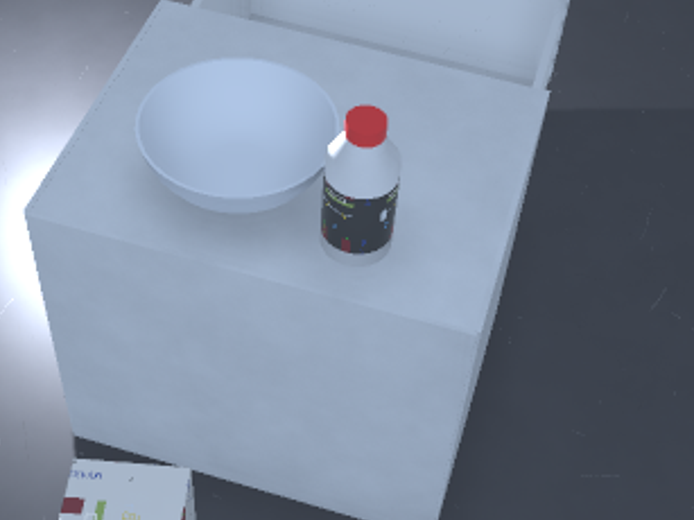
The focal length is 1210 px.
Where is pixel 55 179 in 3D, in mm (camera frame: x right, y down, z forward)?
(-232, -64, 964)

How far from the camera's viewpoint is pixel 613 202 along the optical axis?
142.7 cm

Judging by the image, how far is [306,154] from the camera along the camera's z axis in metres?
0.976

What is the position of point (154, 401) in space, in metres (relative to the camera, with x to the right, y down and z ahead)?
(-0.173, 0.128, 1.088)

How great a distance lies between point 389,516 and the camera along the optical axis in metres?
1.118

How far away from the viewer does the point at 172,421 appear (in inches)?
43.51

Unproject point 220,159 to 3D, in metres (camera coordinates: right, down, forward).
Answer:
(-0.103, -0.082, 0.983)

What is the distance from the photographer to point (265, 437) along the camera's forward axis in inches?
42.44

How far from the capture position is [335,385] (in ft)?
3.234

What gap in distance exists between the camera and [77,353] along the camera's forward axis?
1066mm

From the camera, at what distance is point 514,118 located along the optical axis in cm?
104.0

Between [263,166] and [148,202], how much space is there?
9.8 centimetres

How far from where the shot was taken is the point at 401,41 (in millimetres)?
1323
